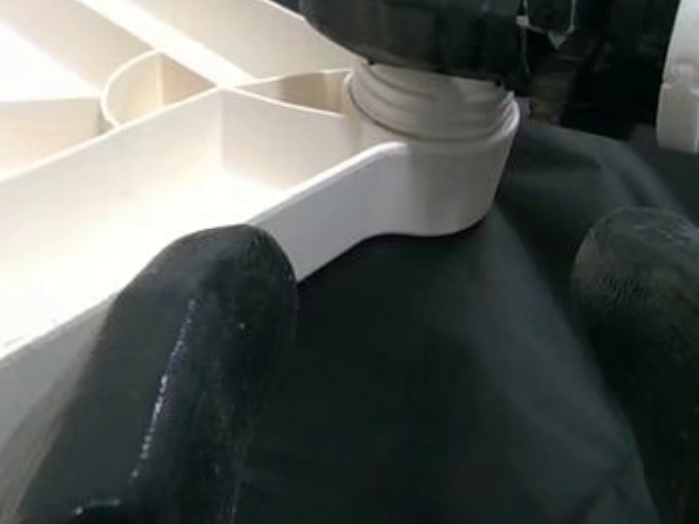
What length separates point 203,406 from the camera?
0.07m

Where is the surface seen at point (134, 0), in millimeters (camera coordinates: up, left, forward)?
(100, 82, 300)

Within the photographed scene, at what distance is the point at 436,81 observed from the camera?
0.20 m

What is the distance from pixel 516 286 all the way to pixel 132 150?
10.6 cm

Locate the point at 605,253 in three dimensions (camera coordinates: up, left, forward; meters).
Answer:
(0.001, -0.030, 0.092)

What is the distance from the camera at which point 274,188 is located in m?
0.22

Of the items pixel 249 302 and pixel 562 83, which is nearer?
pixel 249 302

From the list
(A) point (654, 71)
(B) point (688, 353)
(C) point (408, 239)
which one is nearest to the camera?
(B) point (688, 353)

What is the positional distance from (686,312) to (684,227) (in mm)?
14

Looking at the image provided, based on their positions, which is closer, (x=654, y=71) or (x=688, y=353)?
(x=688, y=353)

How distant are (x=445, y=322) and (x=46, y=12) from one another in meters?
0.18

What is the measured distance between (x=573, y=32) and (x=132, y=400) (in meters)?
0.13

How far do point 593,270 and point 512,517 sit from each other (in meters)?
0.09

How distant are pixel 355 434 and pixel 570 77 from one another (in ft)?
0.30

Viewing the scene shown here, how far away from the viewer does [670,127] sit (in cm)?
16.2

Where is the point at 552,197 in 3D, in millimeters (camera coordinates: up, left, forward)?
(20, -63, 243)

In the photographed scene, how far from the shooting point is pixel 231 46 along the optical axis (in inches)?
10.49

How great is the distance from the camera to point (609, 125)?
0.604ft

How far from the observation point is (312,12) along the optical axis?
0.20 meters

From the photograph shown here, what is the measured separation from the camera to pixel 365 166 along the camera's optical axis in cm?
19.7

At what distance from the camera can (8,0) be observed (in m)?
0.28

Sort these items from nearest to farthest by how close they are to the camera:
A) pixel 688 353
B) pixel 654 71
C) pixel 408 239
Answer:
pixel 688 353 → pixel 654 71 → pixel 408 239

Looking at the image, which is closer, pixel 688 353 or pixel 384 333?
pixel 688 353
